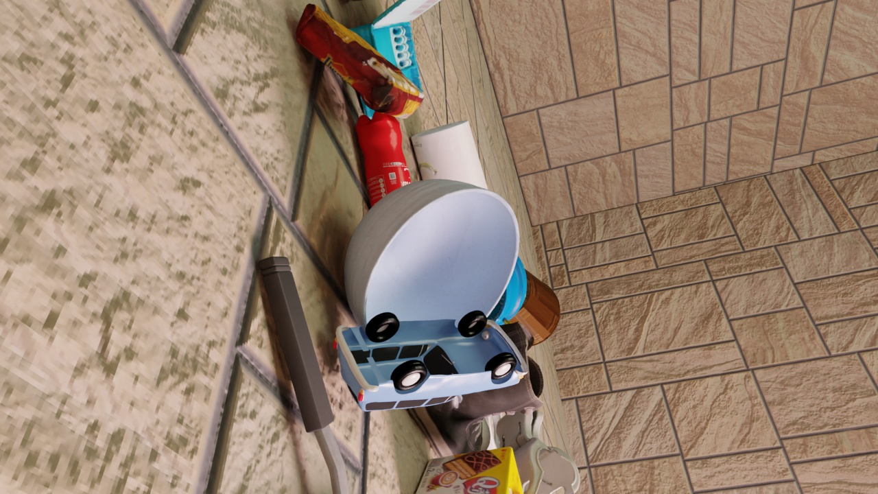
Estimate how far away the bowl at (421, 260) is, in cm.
49.3
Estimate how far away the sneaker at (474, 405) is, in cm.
63.3
